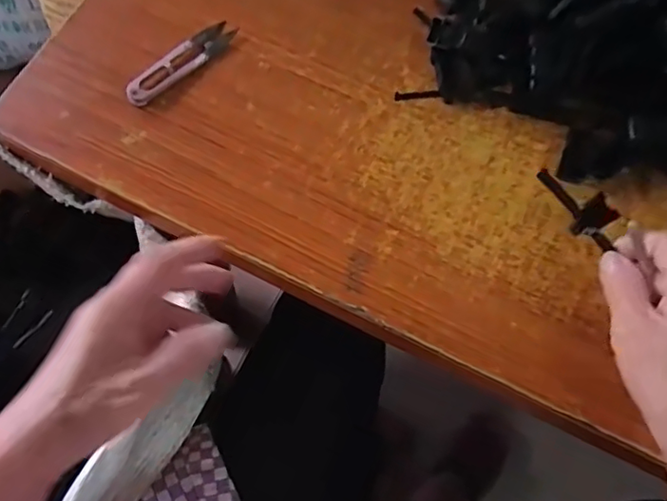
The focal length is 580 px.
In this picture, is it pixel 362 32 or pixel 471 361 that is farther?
pixel 362 32

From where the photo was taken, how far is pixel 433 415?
93.8 centimetres

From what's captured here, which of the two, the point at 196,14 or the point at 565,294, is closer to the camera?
the point at 565,294

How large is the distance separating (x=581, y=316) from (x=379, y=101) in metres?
0.214

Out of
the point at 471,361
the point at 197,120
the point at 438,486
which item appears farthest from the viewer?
the point at 438,486

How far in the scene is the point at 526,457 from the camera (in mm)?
917

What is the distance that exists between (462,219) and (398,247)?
52mm

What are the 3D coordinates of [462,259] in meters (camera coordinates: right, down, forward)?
(0.089, 0.007, 0.421)

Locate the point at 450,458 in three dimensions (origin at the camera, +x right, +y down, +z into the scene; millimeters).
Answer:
(178, 321, 907)

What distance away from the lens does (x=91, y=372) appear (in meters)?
0.275

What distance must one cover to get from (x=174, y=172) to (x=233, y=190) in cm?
4.7

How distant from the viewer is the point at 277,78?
0.465 m

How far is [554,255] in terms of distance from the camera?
0.428m

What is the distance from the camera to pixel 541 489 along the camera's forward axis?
89.4cm

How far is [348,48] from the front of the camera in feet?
1.589

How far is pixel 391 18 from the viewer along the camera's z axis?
0.498 metres

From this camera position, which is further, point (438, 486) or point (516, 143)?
point (438, 486)

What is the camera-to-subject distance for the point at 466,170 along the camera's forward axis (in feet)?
1.466

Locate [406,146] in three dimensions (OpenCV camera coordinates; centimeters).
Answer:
(5.3, -7.7, 45.0)

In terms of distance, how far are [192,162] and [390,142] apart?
15.0cm

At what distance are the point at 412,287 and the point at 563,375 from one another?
0.368 ft

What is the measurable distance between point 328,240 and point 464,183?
0.361 ft

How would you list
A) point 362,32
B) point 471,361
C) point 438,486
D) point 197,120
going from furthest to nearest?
point 438,486 → point 362,32 → point 197,120 → point 471,361
